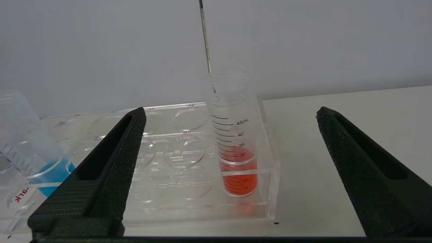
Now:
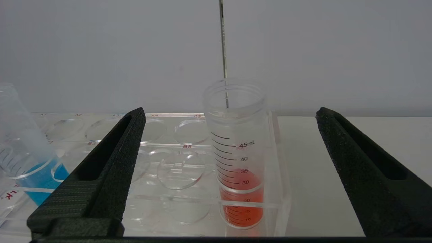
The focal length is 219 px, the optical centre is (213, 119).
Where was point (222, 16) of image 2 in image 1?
[201, 8]
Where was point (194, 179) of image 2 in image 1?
[195, 162]
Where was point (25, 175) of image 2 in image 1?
[39, 174]
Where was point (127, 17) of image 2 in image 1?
[111, 15]
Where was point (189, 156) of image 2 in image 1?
[186, 143]
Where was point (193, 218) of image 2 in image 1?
[198, 195]
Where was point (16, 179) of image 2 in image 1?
[29, 178]
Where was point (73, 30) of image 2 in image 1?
[57, 32]
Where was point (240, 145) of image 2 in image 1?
[237, 123]
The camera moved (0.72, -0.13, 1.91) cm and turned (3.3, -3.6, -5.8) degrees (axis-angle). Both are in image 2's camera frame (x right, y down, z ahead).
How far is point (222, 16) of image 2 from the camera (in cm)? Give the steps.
Same point in image 1: (201, 8)
Lens distortion: small
With the camera's turn undone = (201, 8) rotated by (-3.3, 3.6, 5.8) degrees = (225, 23)
Shift in y = 23 - 16 = 7 px, too small to triangulate
Depth ≈ 23.5 cm
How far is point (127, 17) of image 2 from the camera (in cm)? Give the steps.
Same point in image 1: (111, 15)
Lens distortion: small
With the camera's turn undone = (111, 15) rotated by (-3.3, 3.6, 5.8) degrees = (139, 24)
Shift in x = 139 - 127 = 12 px
Pixels from centre = 139 - 213 = -74 px
Depth = (focal length × move right - pixels from centre × move ahead) / shift = (219 × 0.72 - (-74) × 1.91) / 12 = (157.68 - (-141.34)) / 12 = 299.02 / 12 = 24.9 cm
